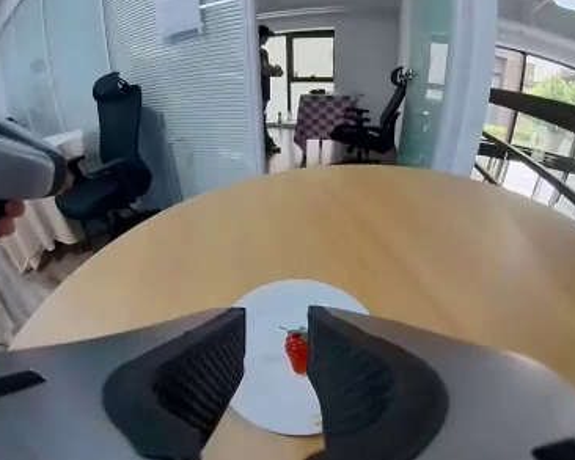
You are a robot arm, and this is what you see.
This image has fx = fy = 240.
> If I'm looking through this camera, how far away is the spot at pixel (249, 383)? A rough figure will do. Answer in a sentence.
From the viewpoint of this photo, the spot at pixel (249, 383) is 0.18 metres away.
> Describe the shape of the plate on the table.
The plate is round.
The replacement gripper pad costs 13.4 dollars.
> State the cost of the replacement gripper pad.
The replacement gripper pad costs 13.4 dollars.
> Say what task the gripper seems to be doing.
Picking up a strawberry
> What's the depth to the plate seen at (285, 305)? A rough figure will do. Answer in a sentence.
In camera coordinates, the plate seen at (285, 305) has a depth of 0.24 metres.
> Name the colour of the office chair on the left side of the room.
Black
